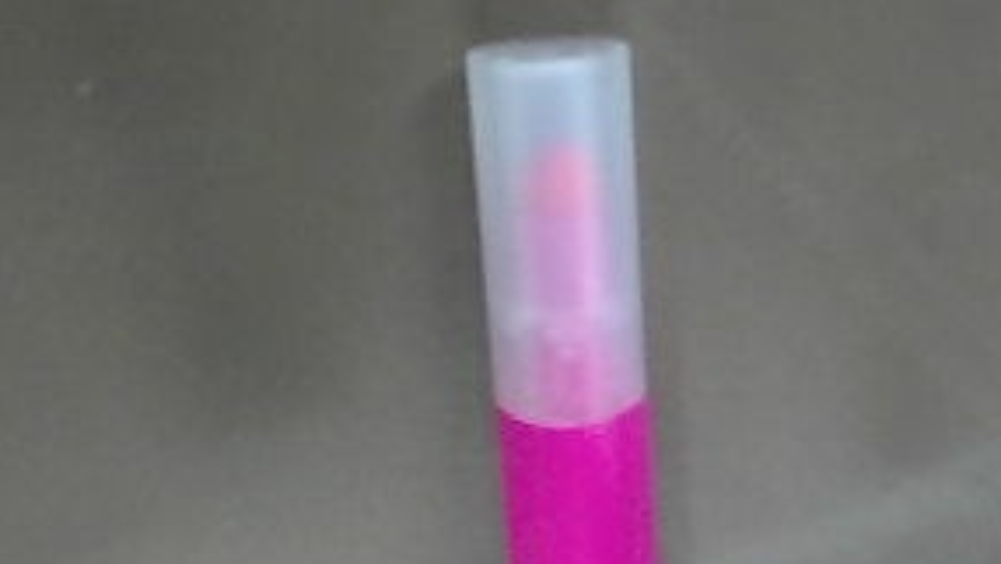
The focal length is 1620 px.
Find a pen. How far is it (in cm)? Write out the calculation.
Position in the image: (551, 103)
Edges: (513, 554), (656, 545)
Span in the image = √((656 − 513)² + (554 − 545)²) = 143 px
Physical span ≈ 1.5 cm
Depth = focal length × physical span / span in the image = 1620 × 1.5 / 143 = 17.0 cm
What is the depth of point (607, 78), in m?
0.159
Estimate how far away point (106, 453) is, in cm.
17.8
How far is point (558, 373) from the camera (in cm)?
16.4
